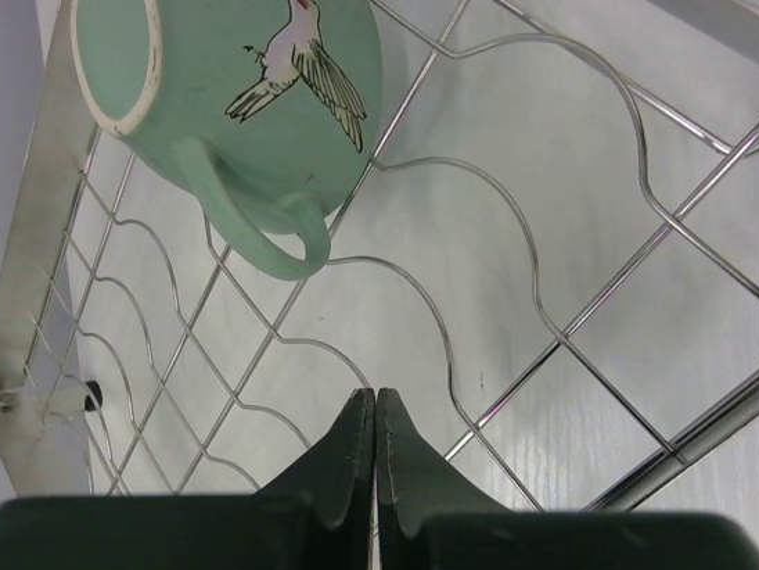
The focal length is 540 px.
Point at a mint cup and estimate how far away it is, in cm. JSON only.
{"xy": [248, 83], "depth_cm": 13.8}
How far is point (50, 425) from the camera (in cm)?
36.8
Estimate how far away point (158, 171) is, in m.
0.156
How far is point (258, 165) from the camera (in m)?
0.149
